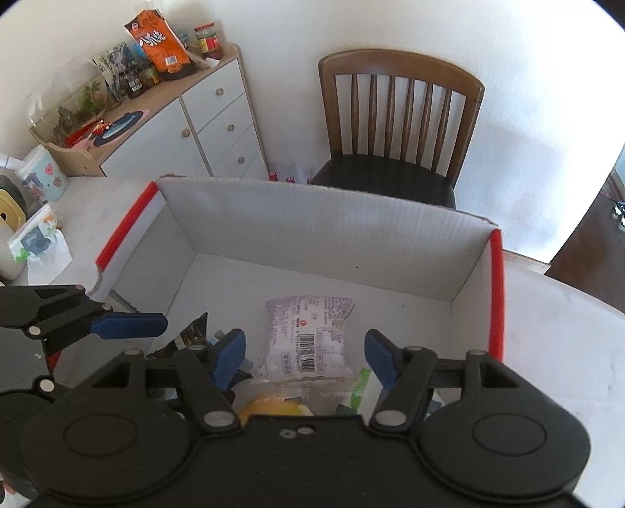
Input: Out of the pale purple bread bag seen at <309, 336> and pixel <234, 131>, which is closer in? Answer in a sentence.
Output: Measured from the camera, the closer of the pale purple bread bag seen at <309, 336> and pixel <234, 131> is the pale purple bread bag seen at <309, 336>.
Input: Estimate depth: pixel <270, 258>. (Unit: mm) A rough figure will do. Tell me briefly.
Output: The depth of pixel <270, 258> is 262mm.
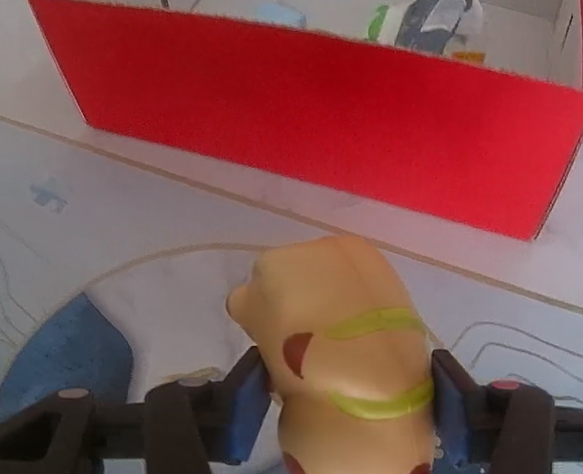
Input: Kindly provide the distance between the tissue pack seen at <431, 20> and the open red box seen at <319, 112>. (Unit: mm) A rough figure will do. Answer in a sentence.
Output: The distance from the tissue pack seen at <431, 20> to the open red box seen at <319, 112> is 78mm.
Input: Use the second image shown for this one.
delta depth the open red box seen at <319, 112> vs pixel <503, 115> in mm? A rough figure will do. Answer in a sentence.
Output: The open red box seen at <319, 112> is farther from the camera than pixel <503, 115> by 40mm.
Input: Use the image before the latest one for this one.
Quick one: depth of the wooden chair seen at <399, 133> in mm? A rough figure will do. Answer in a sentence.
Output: The picture puts the wooden chair seen at <399, 133> at a depth of 738mm.
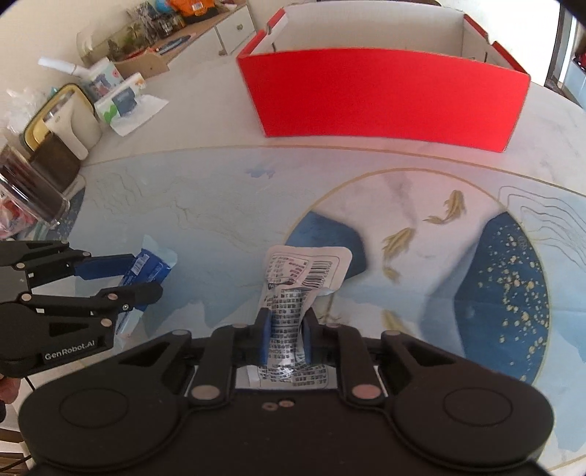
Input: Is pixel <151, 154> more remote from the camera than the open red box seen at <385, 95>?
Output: Yep.
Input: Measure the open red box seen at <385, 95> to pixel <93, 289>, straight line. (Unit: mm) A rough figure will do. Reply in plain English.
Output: Straight-line distance, the open red box seen at <385, 95> to pixel <93, 289>: 350mm.
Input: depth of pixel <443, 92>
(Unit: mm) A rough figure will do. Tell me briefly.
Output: The camera sees pixel <443, 92> at a depth of 179mm.
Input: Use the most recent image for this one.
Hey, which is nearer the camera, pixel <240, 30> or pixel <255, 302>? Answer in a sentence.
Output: Between pixel <240, 30> and pixel <255, 302>, the one closer to the camera is pixel <255, 302>.
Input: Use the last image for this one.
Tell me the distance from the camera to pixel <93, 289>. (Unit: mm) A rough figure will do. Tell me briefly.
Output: Pixel <93, 289> sits 244mm from the camera.
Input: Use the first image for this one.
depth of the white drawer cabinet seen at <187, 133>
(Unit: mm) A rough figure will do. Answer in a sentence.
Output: The white drawer cabinet seen at <187, 133> sits 616mm from the camera.
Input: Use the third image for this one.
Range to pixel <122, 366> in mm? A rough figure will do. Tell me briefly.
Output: Pixel <122, 366> lies at roughly 60mm from the camera.
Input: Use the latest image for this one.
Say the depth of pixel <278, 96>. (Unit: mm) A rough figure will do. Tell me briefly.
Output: In camera coordinates, pixel <278, 96> has a depth of 224mm.
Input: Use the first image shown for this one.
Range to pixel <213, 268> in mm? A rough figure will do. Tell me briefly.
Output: Pixel <213, 268> sits 280mm from the camera.
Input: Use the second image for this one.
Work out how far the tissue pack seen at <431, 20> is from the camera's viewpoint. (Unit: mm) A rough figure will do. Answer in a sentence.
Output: Seen from the camera, the tissue pack seen at <431, 20> lies at a depth of 249mm.
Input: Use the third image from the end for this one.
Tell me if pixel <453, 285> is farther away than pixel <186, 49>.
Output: Nope.
